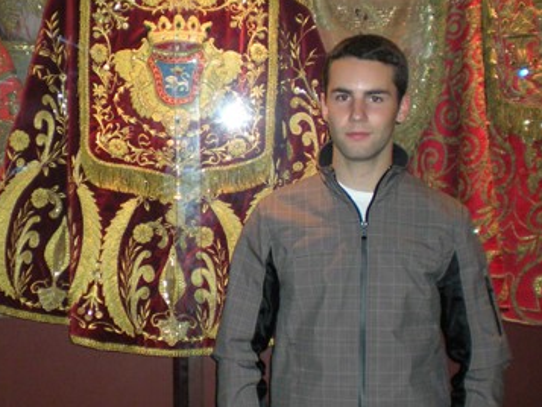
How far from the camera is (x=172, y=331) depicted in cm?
212

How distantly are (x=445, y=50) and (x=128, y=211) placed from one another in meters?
1.00

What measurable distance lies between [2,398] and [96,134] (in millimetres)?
1093

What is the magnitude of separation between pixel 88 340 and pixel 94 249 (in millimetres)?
232

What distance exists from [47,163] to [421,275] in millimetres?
1025

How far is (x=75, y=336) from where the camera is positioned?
212cm

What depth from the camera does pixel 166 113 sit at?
2.16 meters

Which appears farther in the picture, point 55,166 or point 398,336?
point 55,166

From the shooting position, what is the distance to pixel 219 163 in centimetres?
217

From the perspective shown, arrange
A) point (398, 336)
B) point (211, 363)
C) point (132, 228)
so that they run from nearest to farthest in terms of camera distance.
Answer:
point (398, 336) < point (132, 228) < point (211, 363)

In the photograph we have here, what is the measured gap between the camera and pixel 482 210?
2.37 meters

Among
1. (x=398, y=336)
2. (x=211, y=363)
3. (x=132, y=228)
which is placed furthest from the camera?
(x=211, y=363)

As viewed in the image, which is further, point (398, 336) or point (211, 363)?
point (211, 363)

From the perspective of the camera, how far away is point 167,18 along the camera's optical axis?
2180mm

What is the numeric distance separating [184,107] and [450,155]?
766mm

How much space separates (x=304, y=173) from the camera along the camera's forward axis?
2.20 metres

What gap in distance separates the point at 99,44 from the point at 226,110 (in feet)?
1.25

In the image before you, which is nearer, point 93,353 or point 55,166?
point 55,166

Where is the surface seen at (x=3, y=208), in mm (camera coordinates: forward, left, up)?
(2171, 705, -15)

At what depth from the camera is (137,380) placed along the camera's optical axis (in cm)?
281

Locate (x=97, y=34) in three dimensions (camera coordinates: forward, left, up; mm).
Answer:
(2184, 458, 449)

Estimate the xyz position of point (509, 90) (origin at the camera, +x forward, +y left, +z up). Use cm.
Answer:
(237, -66, 31)

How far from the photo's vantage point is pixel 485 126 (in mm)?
2357
